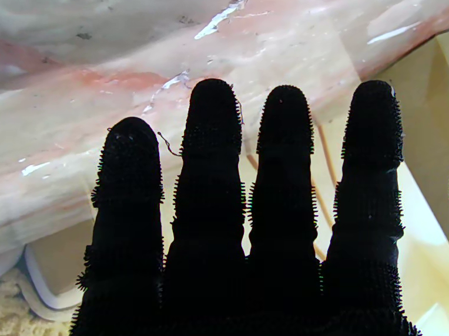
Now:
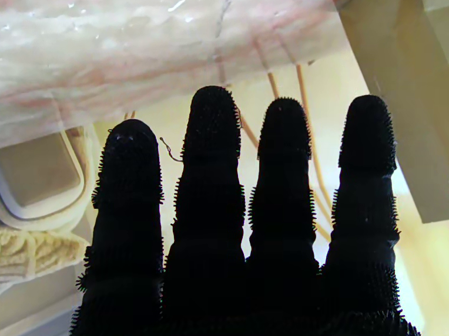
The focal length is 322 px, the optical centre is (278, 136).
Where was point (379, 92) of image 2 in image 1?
[413, 161]
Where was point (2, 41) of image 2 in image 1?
[57, 173]
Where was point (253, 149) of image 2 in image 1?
hidden
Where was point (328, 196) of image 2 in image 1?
hidden
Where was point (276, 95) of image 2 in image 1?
hidden
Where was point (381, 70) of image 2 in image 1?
[414, 140]
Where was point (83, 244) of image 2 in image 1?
hidden
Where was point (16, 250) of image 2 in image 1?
out of view
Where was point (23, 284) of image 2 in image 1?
out of view
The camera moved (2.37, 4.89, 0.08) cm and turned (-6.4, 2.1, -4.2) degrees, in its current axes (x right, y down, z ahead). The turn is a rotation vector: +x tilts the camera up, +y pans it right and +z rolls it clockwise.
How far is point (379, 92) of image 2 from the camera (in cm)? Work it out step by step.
Match in image 1: (413, 161)
Lens distortion: small
With the camera's turn undone = (413, 161) rotated by (6.4, -2.1, 4.2) degrees = (398, 134)
Shift in y = 134 − 92 = 42 px
Pixels from centre = 134 − 136 = -2 px
Depth = (focal length × move down − pixels from centre × move ahead) / shift = (322 × 4.89 − (-2) × 0.08) / 42 = (1574.58 − (-0.16)) / 42 = 1574.74 / 42 = 37.5 cm
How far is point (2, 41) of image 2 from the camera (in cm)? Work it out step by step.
Match in image 1: (57, 173)
Lens distortion: small
With the camera's turn undone = (57, 173) rotated by (6.4, -2.1, 4.2) degrees = (39, 120)
Shift in y = 120 − 41 = 79 px
Pixels from centre = 120 − 136 = -16 px
Depth = (focal length × move down − pixels from centre × move ahead) / shift = (322 × 4.89 − (-16) × 0.08) / 79 = (1574.58 − (-1.28)) / 79 = 1575.86 / 79 = 19.9 cm
